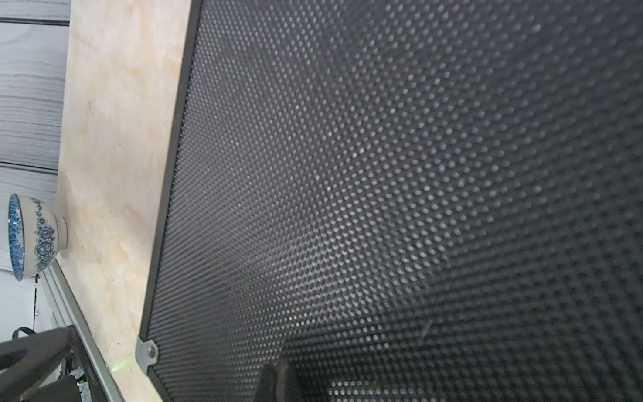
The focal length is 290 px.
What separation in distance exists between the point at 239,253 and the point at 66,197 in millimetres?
439

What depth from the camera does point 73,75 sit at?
347mm

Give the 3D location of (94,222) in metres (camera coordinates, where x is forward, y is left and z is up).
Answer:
(0.326, 0.281, -0.024)

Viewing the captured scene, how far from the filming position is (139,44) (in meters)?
0.24

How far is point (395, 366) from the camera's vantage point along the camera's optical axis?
8.0 centimetres

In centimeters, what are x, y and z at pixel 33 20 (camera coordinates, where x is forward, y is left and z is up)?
(35.6, 40.5, 23.8)

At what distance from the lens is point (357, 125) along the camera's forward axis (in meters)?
0.08

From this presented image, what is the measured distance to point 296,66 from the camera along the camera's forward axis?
0.09 meters

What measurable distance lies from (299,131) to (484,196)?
0.168ft

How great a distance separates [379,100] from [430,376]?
64mm

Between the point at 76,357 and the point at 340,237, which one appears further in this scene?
the point at 76,357

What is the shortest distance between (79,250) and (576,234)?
0.49 meters

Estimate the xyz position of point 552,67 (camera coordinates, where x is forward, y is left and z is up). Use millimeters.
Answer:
(60, -41, 23)

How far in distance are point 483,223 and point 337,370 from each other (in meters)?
0.06

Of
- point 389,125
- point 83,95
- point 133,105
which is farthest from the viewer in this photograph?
point 83,95

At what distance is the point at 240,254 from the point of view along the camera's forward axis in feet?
0.36

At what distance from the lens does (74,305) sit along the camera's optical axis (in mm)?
376

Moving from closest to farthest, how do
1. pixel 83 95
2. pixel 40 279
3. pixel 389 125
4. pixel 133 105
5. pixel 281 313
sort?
1. pixel 389 125
2. pixel 281 313
3. pixel 133 105
4. pixel 83 95
5. pixel 40 279

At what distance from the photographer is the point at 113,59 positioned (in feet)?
0.91

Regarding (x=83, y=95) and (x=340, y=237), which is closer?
(x=340, y=237)

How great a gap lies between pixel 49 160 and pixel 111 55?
28.0cm

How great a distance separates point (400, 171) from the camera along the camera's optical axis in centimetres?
7.5

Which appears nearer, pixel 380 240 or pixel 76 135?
pixel 380 240
